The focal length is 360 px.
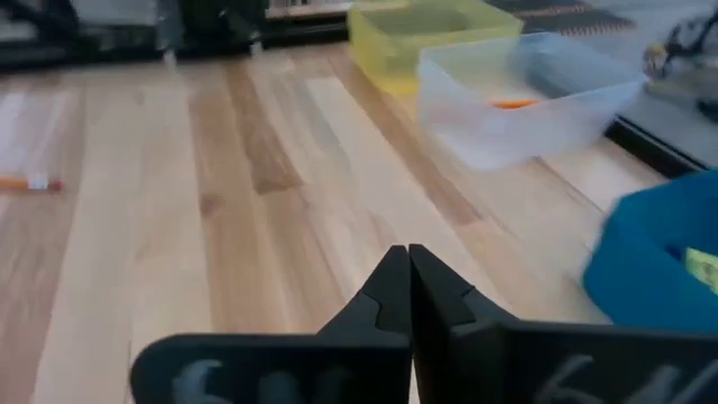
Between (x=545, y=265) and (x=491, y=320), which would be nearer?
(x=491, y=320)

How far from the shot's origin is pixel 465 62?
0.39 metres

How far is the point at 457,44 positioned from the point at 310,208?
0.23 meters

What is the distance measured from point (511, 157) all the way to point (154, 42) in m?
0.45

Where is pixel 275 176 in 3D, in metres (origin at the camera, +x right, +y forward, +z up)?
(-0.076, 0.312, 0.024)

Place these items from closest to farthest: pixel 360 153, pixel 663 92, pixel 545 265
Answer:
pixel 545 265, pixel 360 153, pixel 663 92

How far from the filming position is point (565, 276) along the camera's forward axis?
0.827 feet

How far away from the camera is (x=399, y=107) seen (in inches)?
16.03

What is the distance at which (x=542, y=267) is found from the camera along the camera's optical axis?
0.26m

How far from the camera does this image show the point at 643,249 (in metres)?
0.19

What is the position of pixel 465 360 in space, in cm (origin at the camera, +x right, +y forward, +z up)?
(1.7, 5.9, -2.6)

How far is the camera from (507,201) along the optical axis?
0.30 meters

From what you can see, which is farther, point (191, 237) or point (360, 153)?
point (360, 153)

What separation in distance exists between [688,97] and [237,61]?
10.274 feet

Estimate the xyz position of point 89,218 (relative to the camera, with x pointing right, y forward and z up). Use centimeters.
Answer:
(-20.5, 26.8, -1.0)

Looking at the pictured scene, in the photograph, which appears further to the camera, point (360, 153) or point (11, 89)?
point (11, 89)

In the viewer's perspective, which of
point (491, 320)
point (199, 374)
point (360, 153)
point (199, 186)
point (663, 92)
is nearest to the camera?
point (199, 374)

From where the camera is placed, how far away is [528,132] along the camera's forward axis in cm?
31.5

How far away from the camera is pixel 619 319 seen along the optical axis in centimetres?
21.9

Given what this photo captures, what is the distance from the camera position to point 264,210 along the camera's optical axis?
283 mm

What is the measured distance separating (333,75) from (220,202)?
24.4 centimetres

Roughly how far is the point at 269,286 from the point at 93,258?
0.12m

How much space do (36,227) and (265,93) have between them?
0.25 m
